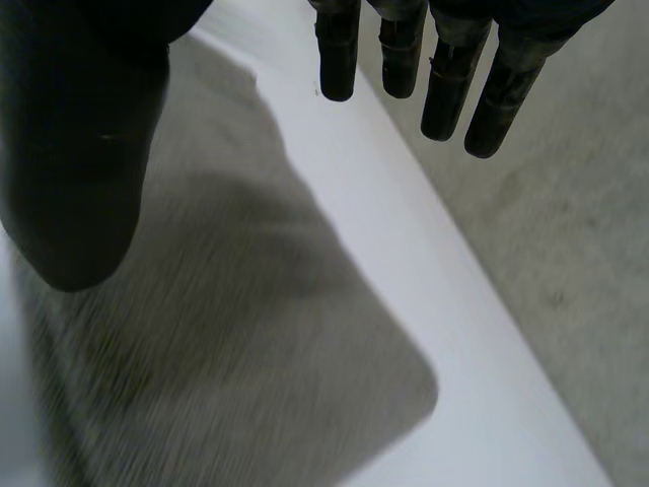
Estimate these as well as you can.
estimated depth of point (x=561, y=77) = 59.1 cm
estimated depth of point (x=372, y=114) = 67.7 cm
estimated depth of point (x=603, y=126) = 55.9 cm
estimated depth of point (x=420, y=110) = 72.4 cm
estimated depth of point (x=488, y=233) = 65.3 cm
estimated depth of point (x=598, y=332) = 55.9 cm
